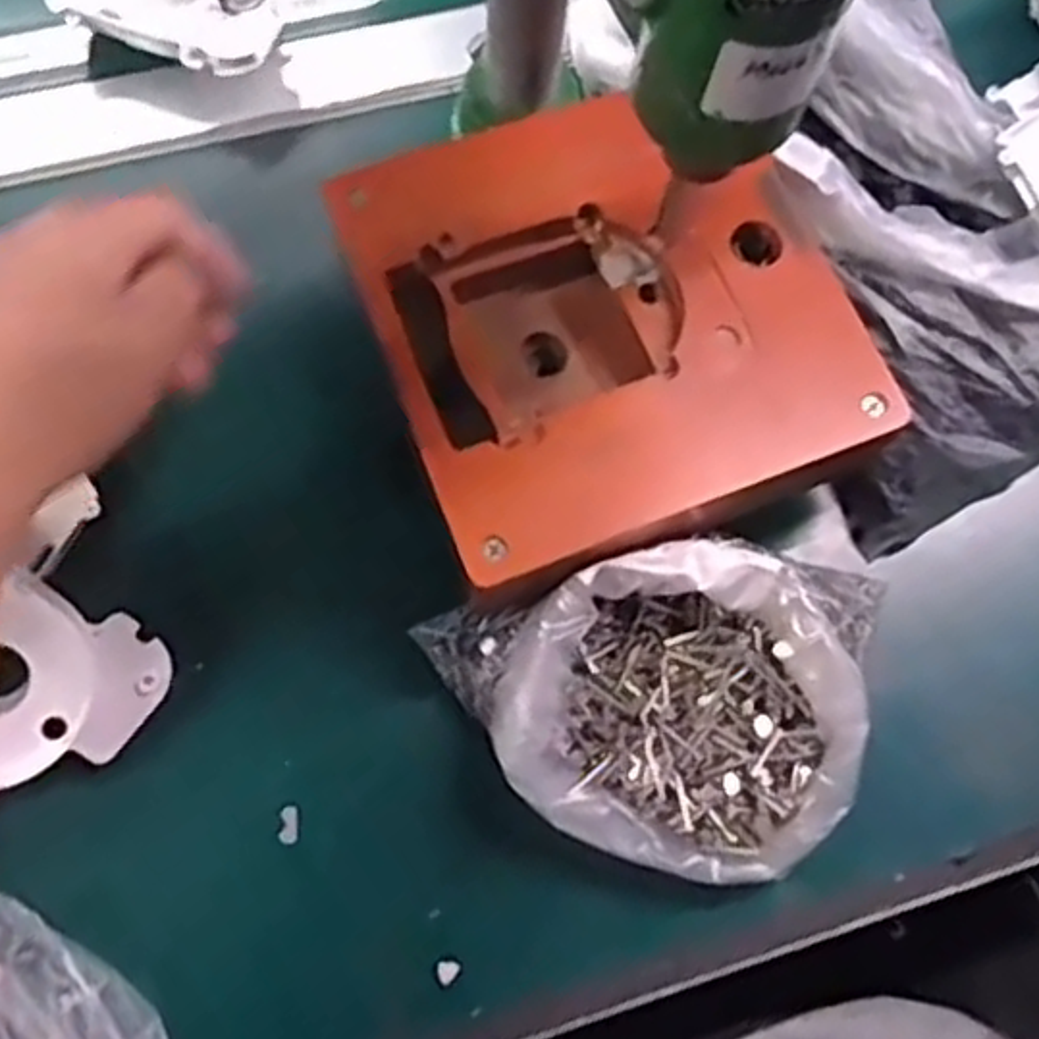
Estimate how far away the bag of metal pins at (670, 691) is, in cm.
36.9
